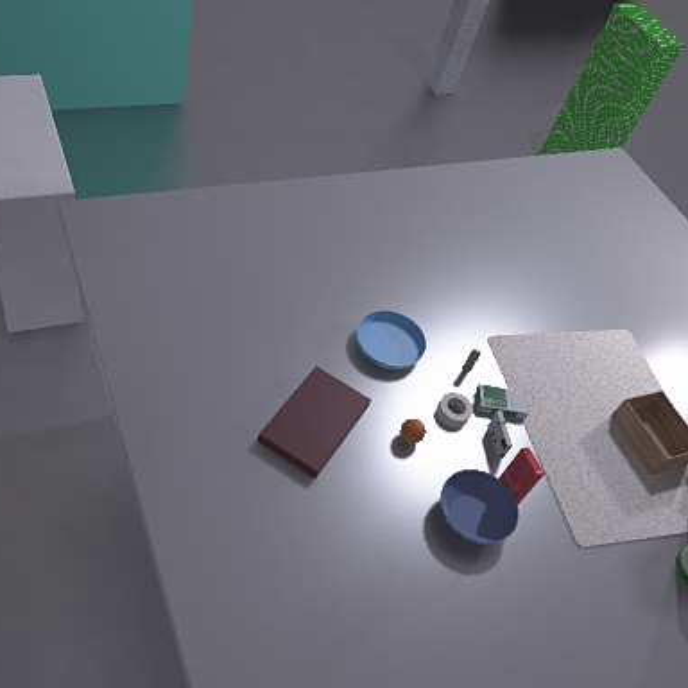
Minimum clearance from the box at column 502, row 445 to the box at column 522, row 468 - 40mm
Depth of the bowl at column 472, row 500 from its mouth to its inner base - 31mm
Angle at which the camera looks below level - 49°
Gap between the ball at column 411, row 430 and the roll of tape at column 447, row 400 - 49mm
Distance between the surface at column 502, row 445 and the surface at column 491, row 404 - 84mm
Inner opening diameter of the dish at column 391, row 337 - 117mm
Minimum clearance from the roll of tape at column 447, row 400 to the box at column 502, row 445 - 31mm
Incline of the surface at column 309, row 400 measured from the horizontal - 0°
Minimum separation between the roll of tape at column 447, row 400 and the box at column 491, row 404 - 15mm
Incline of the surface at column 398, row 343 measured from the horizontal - 0°
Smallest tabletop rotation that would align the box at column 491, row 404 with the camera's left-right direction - 2°
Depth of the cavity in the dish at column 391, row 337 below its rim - 18mm
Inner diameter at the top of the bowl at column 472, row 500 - 113mm
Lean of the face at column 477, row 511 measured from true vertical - 90°
